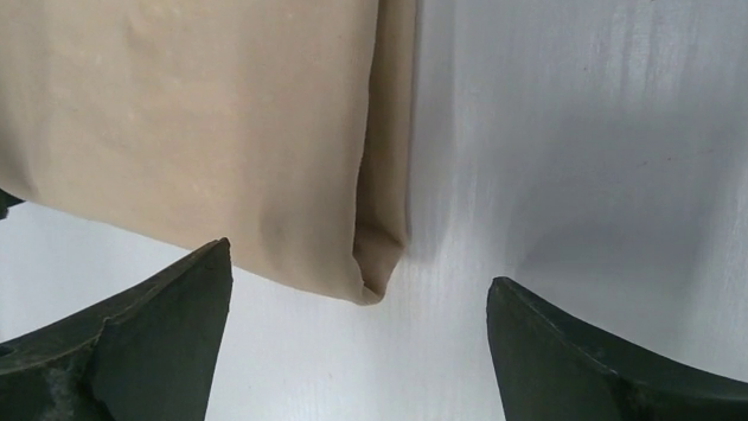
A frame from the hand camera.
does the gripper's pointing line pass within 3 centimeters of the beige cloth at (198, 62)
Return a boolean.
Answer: false
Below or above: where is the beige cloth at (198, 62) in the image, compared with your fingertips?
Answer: The beige cloth at (198, 62) appears above the fingertips in the image.
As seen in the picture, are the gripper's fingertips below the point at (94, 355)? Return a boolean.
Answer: False.
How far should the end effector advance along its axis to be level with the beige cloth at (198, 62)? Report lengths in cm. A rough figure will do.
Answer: 9 centimeters in the pointing direction.
